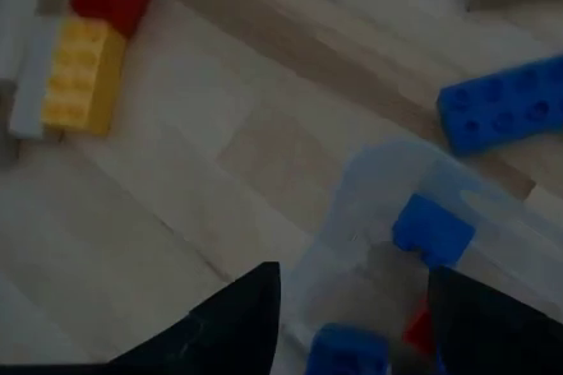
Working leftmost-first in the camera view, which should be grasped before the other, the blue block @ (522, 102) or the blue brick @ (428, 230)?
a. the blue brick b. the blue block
a
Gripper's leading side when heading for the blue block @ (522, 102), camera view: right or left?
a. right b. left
a
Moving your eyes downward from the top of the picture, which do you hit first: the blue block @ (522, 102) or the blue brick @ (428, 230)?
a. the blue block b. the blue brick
a
